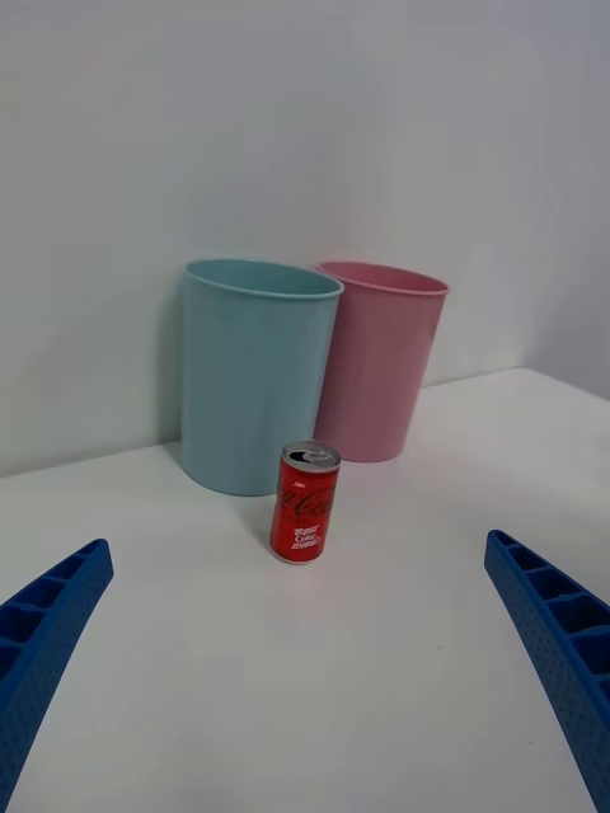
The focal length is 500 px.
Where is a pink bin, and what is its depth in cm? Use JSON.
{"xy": [384, 332], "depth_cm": 56.2}
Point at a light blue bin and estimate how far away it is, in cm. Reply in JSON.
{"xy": [254, 357], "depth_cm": 47.3}
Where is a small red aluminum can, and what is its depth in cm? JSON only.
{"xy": [308, 478], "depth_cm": 41.3}
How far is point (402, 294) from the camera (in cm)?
54.3
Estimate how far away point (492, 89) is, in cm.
69.4
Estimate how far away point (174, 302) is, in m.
0.552
